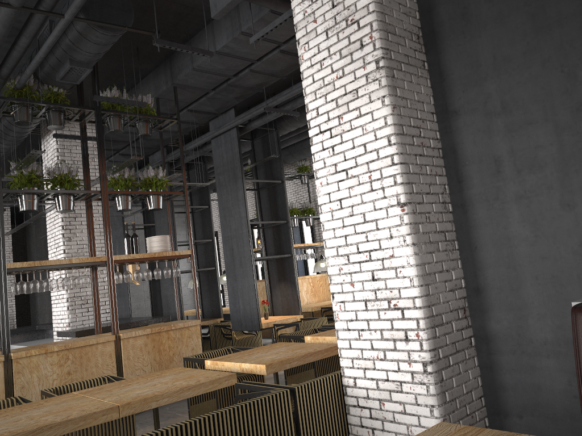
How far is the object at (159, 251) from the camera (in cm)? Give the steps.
Edge pixels: (147, 251), (170, 251)
Physical size ≈ 33.4 cm
Size in pixels = 170 - 147 = 23 px
Focal length ≈ 500 px
Depth = focal length · physical size / size in pixels = 500 · 33.4 / 23 = 726.1 cm
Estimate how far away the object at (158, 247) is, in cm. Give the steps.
Edge pixels: (146, 247), (170, 247)
Physical size ≈ 35.3 cm
Size in pixels = 170 - 146 = 24 px
Depth = focal length · physical size / size in pixels = 500 · 35.3 / 24 = 735.4 cm
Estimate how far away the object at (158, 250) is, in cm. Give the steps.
Edge pixels: (147, 251), (170, 248)
Physical size ≈ 34.6 cm
Size in pixels = √((170 - 147)² + (251 - 248)²) = 23 px
Depth = focal length · physical size / size in pixels = 500 · 34.6 / 23 = 752.2 cm
